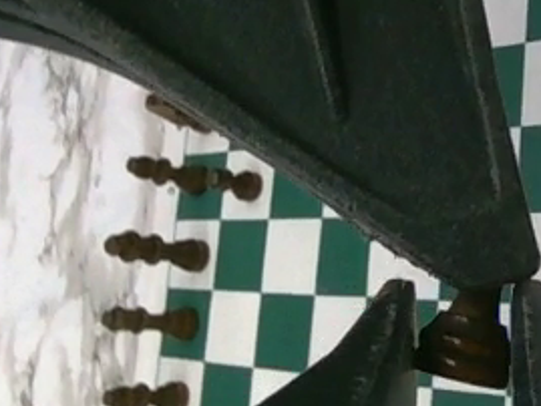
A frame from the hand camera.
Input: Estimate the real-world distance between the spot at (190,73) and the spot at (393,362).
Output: approx 5.0 centimeters
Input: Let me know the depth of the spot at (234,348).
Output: Around 46.2 centimeters.
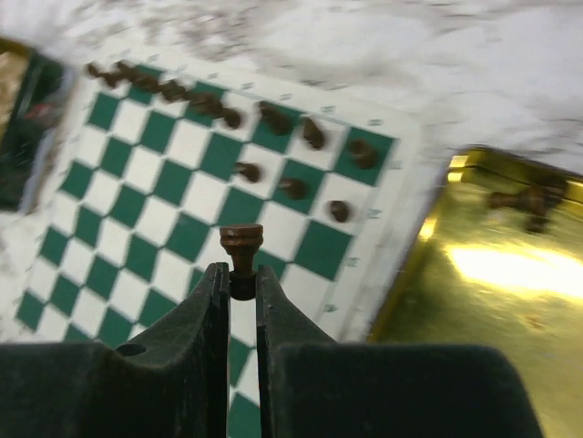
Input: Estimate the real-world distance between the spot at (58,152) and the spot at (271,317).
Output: approx 40.3 centimeters
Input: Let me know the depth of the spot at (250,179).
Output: Around 31.6 centimeters.
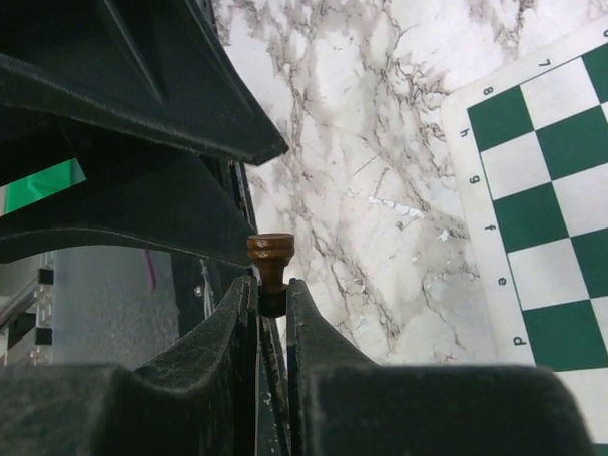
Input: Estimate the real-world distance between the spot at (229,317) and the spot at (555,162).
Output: approx 25.4 centimeters
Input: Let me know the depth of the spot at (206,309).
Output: Around 47.4 centimeters.
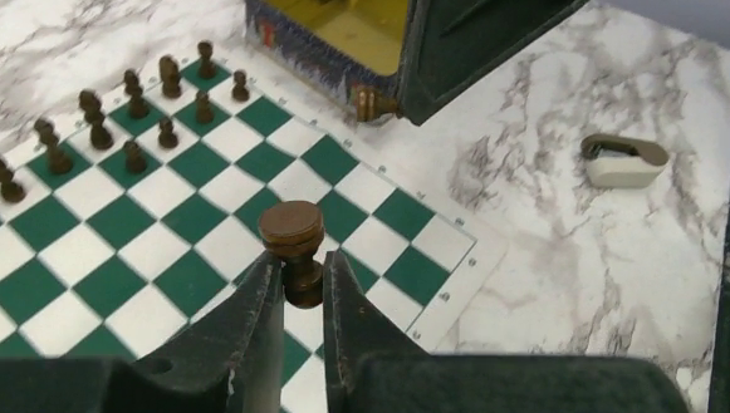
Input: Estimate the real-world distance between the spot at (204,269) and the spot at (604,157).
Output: approx 33.9 centimeters
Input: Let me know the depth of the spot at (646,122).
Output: Around 53.4 centimeters.
